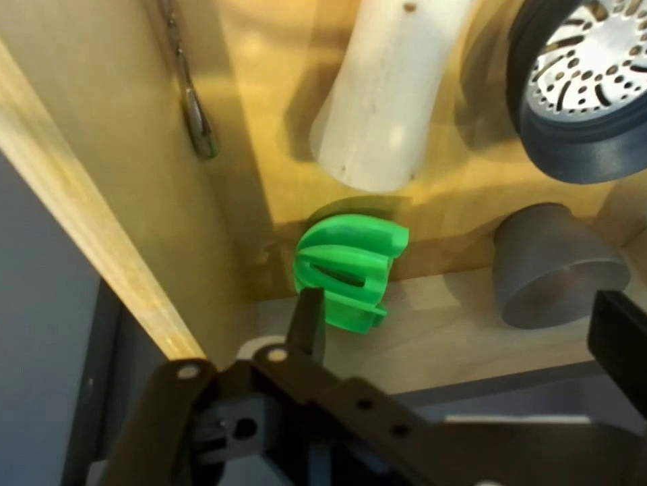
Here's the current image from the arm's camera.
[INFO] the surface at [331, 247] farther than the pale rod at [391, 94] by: 71 millimeters
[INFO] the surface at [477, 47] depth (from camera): 188 millimeters
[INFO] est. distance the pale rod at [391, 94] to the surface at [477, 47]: 59 millimeters
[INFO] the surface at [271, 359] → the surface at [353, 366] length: 182 millimeters
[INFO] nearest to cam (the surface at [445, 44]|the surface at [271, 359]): the surface at [271, 359]
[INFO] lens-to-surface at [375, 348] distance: 291 millimeters
